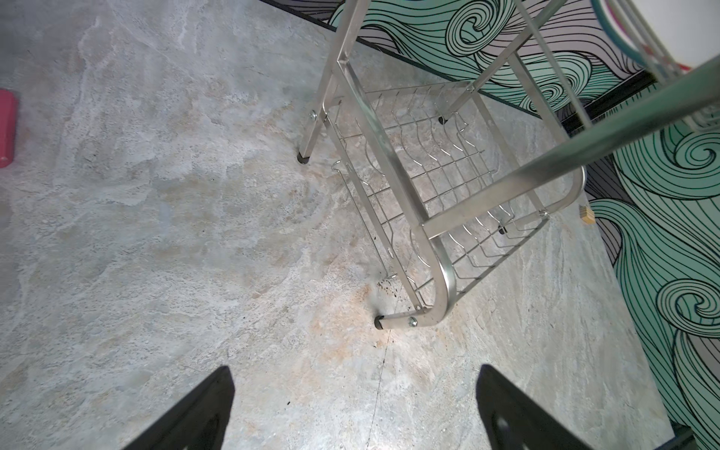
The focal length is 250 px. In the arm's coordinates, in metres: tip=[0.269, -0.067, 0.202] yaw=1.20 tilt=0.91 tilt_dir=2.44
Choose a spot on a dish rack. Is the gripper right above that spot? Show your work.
Dish rack: at (453, 208)
Going straight down, the gripper lands at: (280, 352)
Error right in the image ≈ 0.078 m
Error up in the image ≈ 0.086 m
Image right, in the arm's axes = (cos(yaw), sin(yaw)) = (cos(1.20), sin(1.20)) = (0.362, 0.932)
Image up, in the arm's axes = (-sin(yaw), cos(yaw)) = (-0.932, 0.362)
Move = error right · image right + error up · image up = 0.078 · (0.362, 0.932) + 0.086 · (-0.932, 0.362) = (-0.052, 0.104) m
New position = tip + move = (0.269, -0.067) + (-0.052, 0.104) = (0.217, 0.037) m
Distance to move = √((-0.052)² + 0.104²) = 0.116 m
Lined up (within 0.02 m)? 0.116 ≥ 0.02, so no
